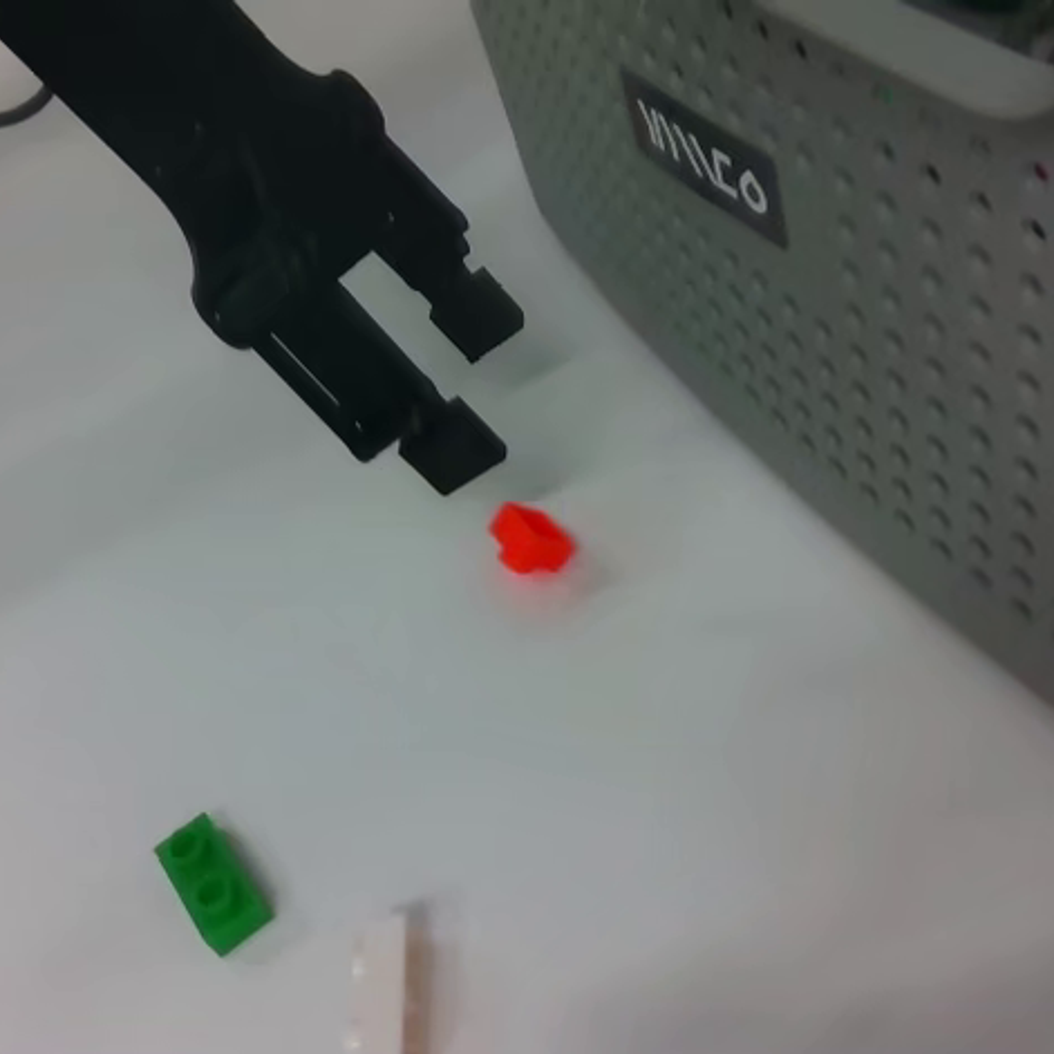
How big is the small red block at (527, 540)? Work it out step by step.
Real size ≈ 2.2 cm
Opposite edges: (498, 515), (560, 569)
Apparent size = √((560 - 498)² + (569 - 515)²) = 82 px
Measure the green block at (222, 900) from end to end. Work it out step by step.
Real size ≈ 3.2 cm
Opposite edges: (179, 831), (247, 939)
Apparent size = √((247 - 179)² + (939 - 831)²) = 128 px
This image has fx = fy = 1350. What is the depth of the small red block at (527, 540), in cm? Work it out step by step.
Depth = focal length · real size / apparent size = 1350 · 2.2 / 82 = 36.2 cm
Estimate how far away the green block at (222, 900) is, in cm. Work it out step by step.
Depth = focal length · real size / apparent size = 1350 · 3.2 / 128 = 33.8 cm
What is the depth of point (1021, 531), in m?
0.24
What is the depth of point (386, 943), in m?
0.31
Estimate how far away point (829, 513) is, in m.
0.32
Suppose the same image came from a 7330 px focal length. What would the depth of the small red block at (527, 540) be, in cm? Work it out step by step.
Depth = focal length · real size / apparent size = 7330 · 2.2 / 82 = 196.7 cm
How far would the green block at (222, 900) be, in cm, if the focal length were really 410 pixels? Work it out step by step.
Depth = focal length · real size / apparent size = 410 · 3.2 / 128 = 10.2 cm
